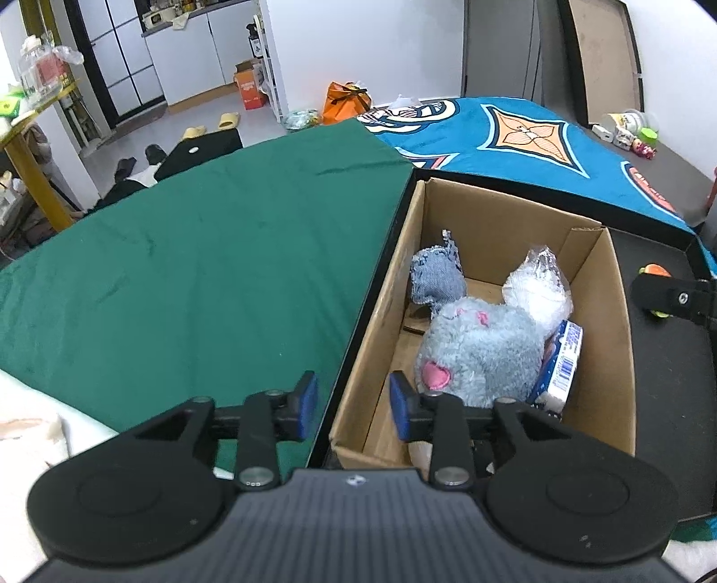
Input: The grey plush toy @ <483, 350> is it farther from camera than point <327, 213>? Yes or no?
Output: no
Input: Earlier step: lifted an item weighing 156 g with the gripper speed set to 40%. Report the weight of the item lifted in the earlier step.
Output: 156 g
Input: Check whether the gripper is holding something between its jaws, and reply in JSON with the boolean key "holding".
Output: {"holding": false}
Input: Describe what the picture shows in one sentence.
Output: A black gripper with blue-tipped jaws is near an open cardboard box holding a fluffy plush, a piece of denim-like cloth, a blue-and-white packet and a clear bag of something white, with a green sheet alongside and a room behind.
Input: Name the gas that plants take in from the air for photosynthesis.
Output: Carbon dioxide
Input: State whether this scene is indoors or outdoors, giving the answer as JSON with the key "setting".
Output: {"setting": "indoors"}
